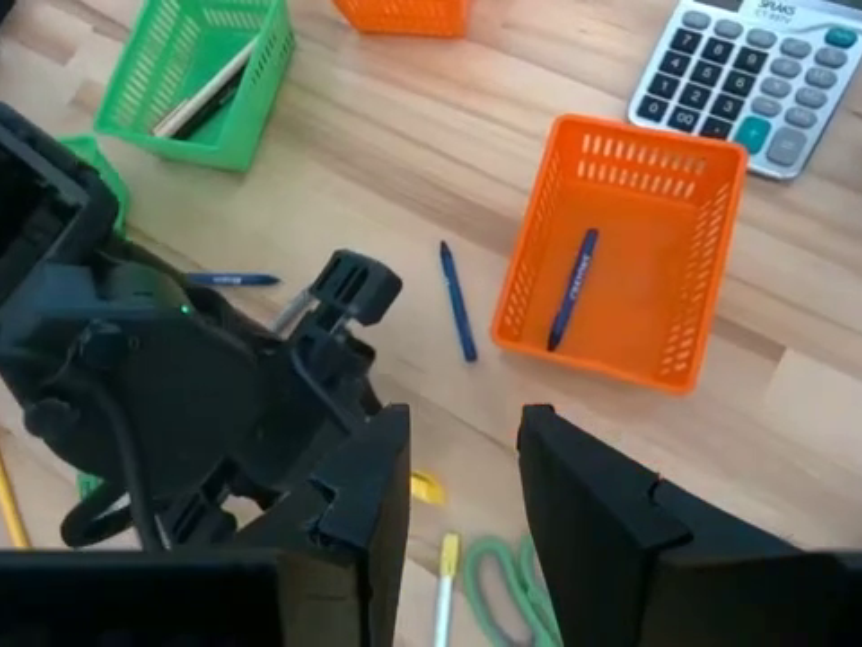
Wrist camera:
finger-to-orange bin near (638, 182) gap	33.1 cm
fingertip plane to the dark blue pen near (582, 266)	27.8 cm
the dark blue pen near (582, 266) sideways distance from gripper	9.9 cm to the right
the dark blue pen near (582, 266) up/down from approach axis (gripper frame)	4.1 cm down
